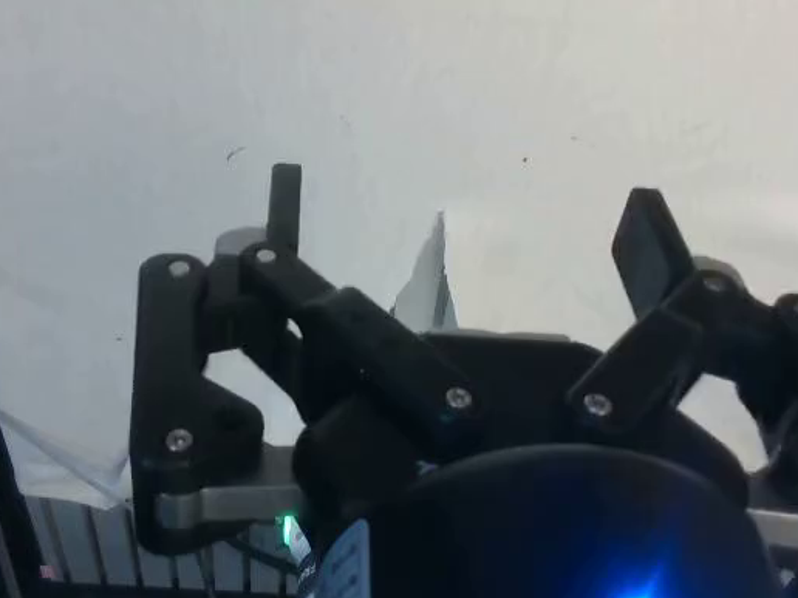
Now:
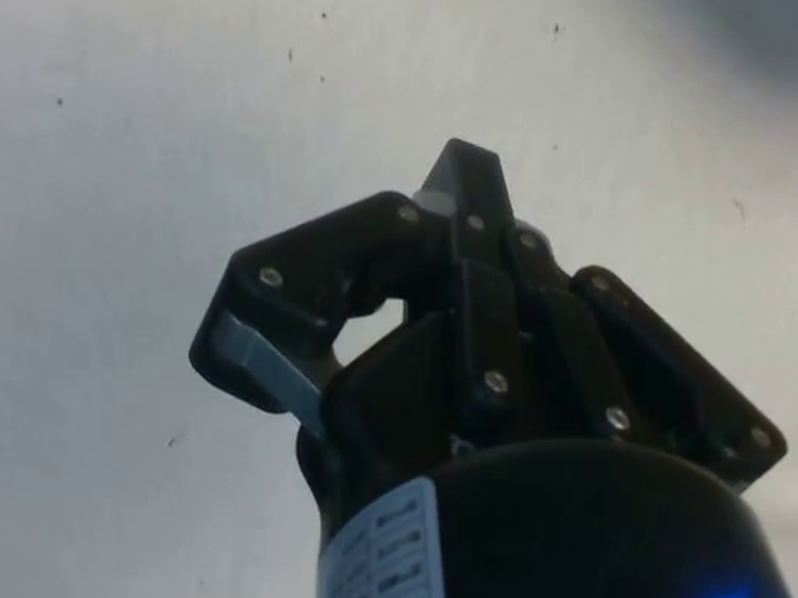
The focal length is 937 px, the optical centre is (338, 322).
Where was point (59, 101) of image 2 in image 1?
out of view
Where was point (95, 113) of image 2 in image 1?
out of view
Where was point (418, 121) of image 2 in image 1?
out of view
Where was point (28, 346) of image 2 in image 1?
[97, 58]
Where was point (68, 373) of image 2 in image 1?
[134, 85]
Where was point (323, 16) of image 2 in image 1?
out of view
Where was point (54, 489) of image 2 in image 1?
[125, 198]
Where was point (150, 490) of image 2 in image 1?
[210, 202]
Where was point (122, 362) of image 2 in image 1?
[183, 76]
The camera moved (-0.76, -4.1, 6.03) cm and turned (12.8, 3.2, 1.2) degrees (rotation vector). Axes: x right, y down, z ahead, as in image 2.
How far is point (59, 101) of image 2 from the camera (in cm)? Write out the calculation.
Match in image 1: out of view, so can't triangulate
Depth ≈ 46.8 cm
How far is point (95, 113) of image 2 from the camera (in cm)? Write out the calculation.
Match in image 1: out of view, so can't triangulate
Depth ≈ 47.0 cm
